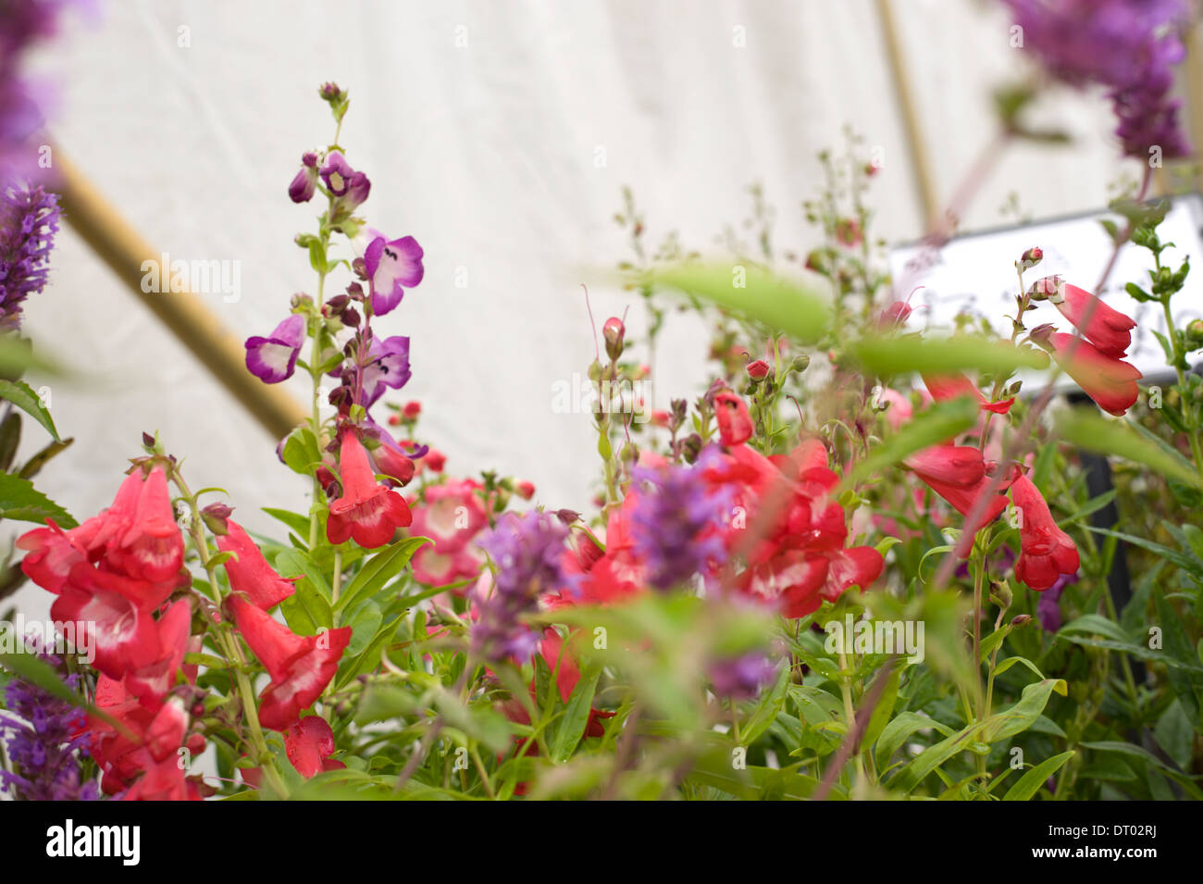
Taking its longest dimension, the purple salvia flower @ (518, 582) measures about 4.5 cm.
A grasp on the lavender flower spike @ (677, 523) requires a jaw opening of about 2.4 cm.
Side to side, the width of the purple salvia flower @ (518, 582) is about 2.9 cm.
